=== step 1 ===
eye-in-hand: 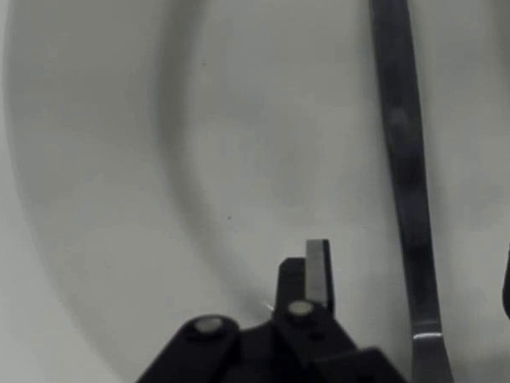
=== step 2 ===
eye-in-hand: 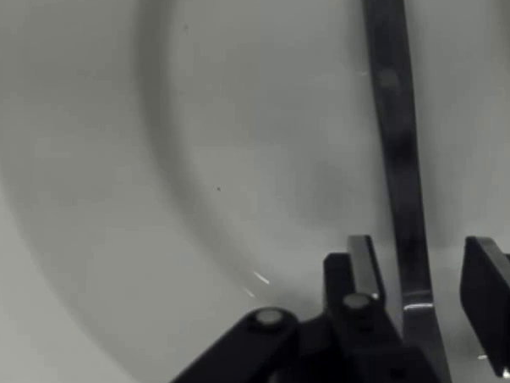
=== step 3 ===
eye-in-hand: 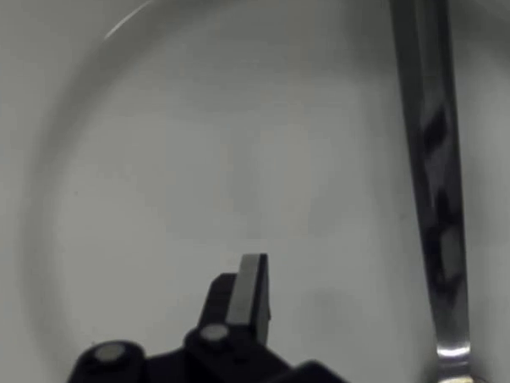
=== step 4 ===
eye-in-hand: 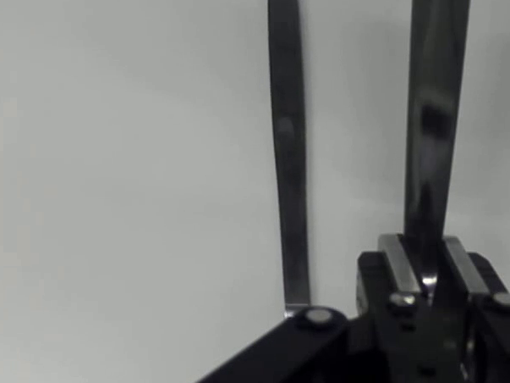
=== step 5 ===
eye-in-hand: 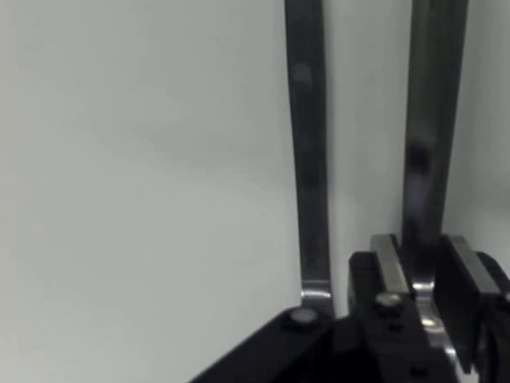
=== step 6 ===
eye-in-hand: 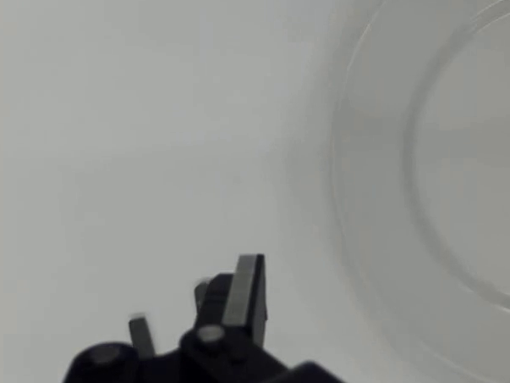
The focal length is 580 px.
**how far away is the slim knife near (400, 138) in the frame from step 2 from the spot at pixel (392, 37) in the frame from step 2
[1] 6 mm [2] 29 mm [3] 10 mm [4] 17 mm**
2

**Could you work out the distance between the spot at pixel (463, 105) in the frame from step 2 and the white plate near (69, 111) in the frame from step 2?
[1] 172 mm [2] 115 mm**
2

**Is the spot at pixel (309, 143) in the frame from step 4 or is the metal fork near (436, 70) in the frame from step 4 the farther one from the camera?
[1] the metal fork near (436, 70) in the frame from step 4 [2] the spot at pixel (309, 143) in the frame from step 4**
2

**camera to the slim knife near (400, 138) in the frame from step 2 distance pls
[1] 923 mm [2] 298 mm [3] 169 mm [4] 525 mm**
3

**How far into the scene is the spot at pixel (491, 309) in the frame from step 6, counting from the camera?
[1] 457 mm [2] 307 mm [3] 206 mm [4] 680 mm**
2

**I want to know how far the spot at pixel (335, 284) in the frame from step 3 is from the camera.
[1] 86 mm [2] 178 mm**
2

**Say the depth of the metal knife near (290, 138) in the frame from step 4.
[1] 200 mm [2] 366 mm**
1

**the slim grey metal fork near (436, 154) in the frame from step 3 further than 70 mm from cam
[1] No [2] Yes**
2

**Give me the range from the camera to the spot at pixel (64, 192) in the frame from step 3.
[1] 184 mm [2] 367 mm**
1

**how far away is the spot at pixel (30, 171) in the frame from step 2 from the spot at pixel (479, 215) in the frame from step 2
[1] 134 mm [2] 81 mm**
1

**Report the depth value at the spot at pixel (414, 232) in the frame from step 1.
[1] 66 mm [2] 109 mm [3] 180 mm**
3

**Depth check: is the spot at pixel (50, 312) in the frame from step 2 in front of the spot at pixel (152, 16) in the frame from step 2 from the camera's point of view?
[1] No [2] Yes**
1

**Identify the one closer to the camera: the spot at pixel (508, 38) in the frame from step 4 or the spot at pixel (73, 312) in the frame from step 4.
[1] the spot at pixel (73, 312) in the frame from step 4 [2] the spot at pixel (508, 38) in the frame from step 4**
2

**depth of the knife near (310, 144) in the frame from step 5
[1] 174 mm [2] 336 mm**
1

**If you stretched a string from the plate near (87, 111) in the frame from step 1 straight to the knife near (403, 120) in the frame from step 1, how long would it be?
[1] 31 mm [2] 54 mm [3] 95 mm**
3

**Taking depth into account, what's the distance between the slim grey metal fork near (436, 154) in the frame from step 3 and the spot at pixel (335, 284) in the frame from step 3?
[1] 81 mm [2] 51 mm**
2

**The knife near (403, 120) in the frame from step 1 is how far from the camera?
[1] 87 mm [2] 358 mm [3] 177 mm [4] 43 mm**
3

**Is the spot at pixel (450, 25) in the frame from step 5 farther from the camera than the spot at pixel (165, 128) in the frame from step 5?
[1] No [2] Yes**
1

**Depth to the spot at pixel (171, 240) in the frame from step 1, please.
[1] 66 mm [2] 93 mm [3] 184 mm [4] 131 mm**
3

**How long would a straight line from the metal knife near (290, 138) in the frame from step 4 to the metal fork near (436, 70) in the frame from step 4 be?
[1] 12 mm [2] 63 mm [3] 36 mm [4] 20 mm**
2

